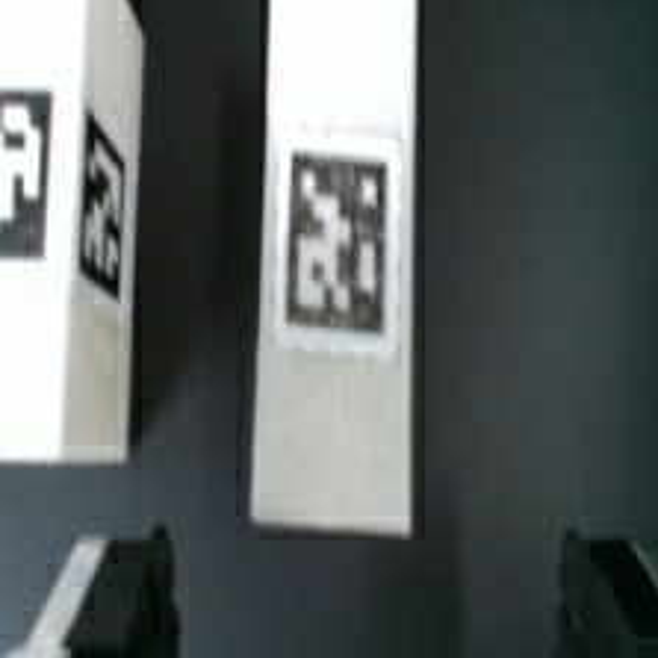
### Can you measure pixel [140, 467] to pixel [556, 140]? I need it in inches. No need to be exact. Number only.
5

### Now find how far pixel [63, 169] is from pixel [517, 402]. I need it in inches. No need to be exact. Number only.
4

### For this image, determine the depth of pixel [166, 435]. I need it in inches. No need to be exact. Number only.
5

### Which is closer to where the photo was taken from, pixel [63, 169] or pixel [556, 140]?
pixel [63, 169]

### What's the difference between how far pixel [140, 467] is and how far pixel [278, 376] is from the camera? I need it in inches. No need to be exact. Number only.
1

